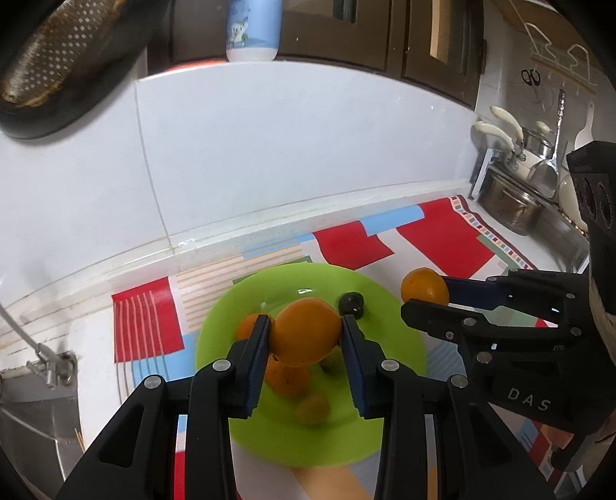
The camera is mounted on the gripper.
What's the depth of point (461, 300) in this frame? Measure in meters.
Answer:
0.132 m
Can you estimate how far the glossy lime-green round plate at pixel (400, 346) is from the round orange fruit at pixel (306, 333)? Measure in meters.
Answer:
0.156 m
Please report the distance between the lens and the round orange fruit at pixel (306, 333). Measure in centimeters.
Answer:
9.9 cm
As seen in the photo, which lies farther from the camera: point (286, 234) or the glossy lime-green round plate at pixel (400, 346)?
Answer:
Point (286, 234)
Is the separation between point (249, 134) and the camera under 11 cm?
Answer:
No
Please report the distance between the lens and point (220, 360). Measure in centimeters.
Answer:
7.9 cm
